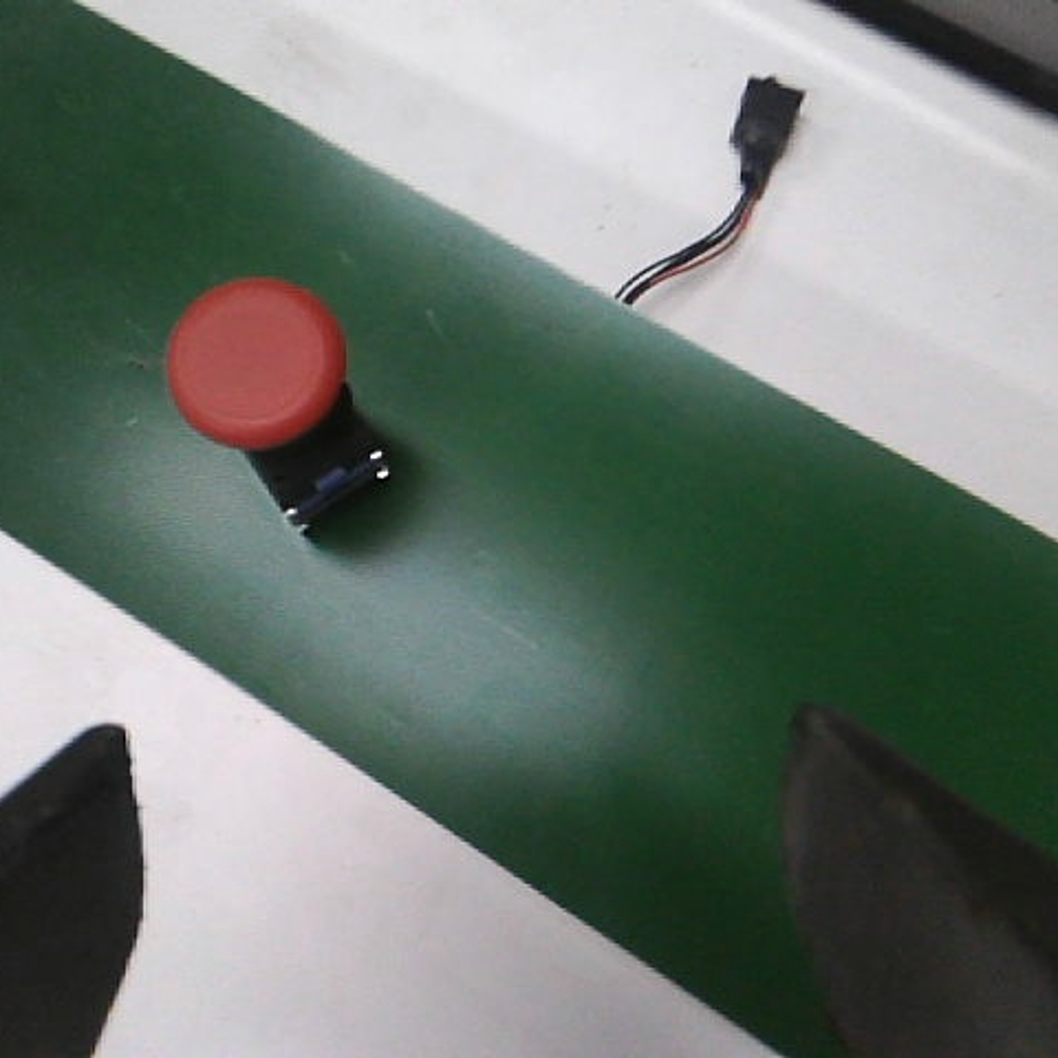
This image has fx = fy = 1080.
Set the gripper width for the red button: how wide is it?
34 mm.
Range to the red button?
211 mm.
